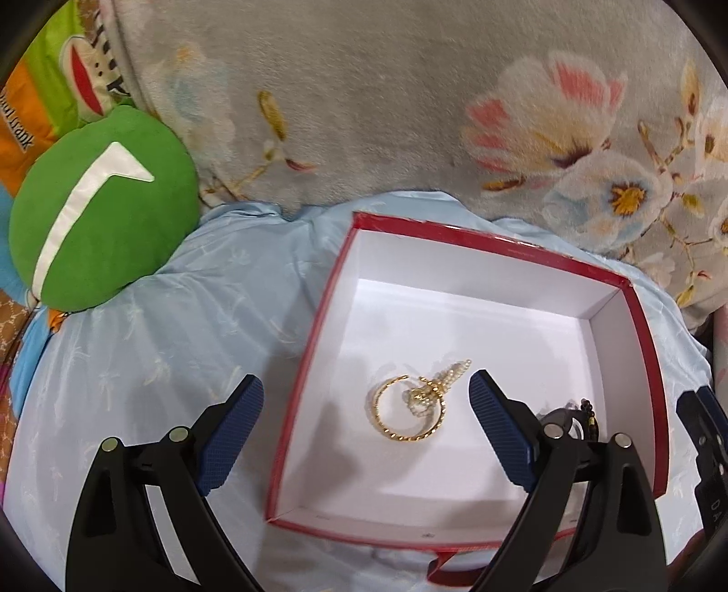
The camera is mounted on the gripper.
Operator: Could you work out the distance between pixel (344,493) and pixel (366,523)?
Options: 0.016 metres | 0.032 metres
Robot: 0.032 metres
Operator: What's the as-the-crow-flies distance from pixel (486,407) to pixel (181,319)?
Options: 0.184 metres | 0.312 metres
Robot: 0.312 metres
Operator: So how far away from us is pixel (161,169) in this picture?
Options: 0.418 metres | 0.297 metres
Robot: 0.297 metres
